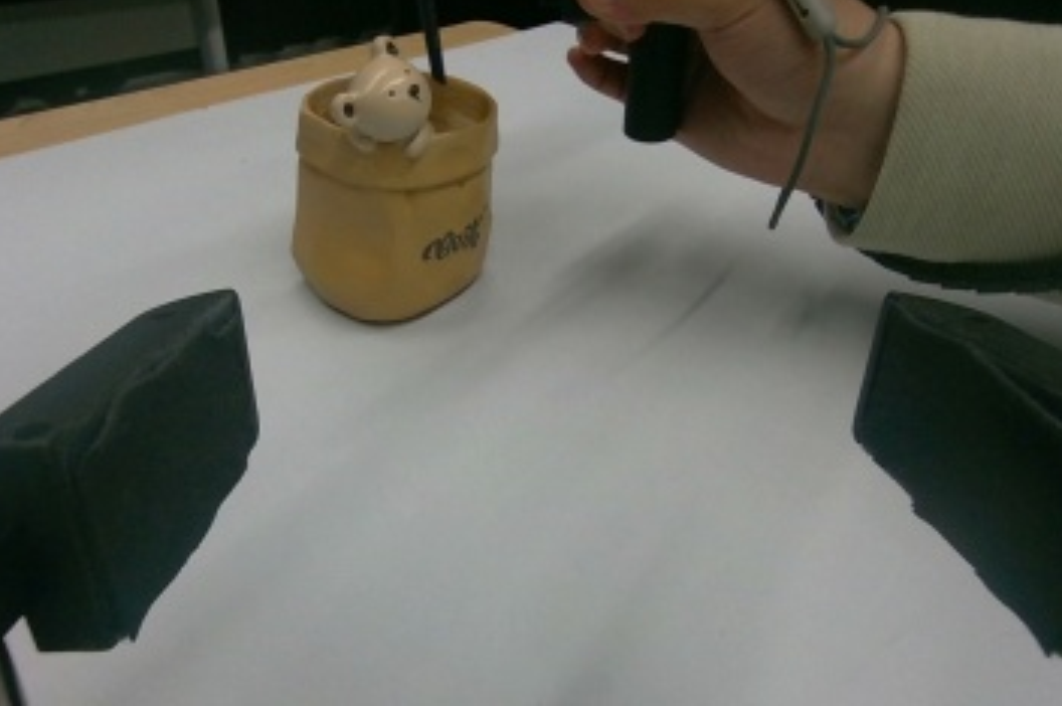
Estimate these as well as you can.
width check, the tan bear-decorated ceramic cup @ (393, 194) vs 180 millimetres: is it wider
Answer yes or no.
No

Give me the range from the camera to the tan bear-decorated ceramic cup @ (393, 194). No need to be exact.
0.24 metres

